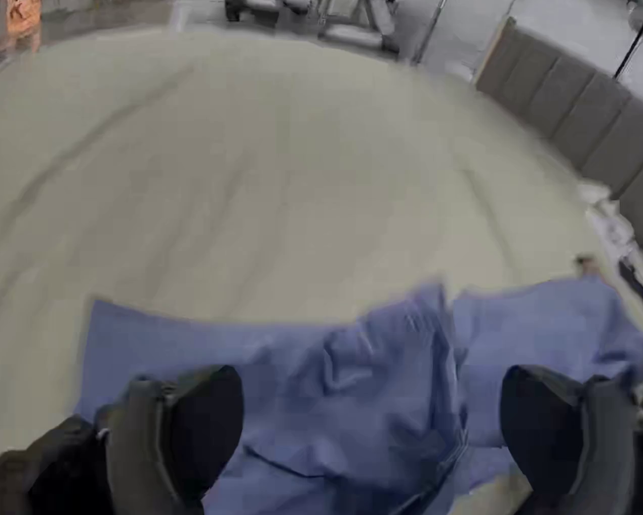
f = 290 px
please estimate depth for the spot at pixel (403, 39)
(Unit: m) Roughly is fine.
Approx. 2.79 meters
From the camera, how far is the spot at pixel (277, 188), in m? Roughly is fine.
Approx. 0.28 meters
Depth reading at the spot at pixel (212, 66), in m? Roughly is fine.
Approx. 0.46 meters
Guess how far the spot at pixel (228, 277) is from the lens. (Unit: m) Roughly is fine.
Approx. 0.21 meters
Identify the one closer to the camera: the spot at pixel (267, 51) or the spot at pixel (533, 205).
The spot at pixel (533, 205)
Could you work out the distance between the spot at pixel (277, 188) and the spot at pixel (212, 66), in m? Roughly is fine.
Approx. 0.39 meters
